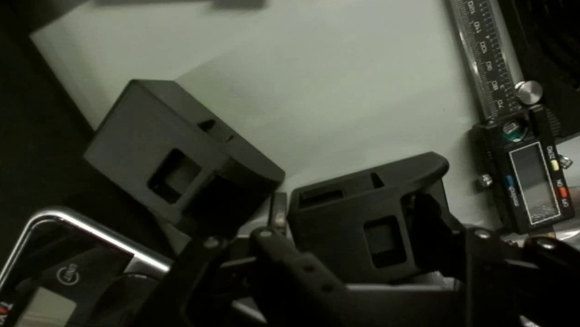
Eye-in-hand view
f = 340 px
the digital caliper seen at (532, 182) camera distance: 16.7 centimeters
further back: the point at (337, 176) or the point at (288, 265): The point at (337, 176)
nearer the camera, the point at (356, 204) or the point at (395, 110): The point at (356, 204)
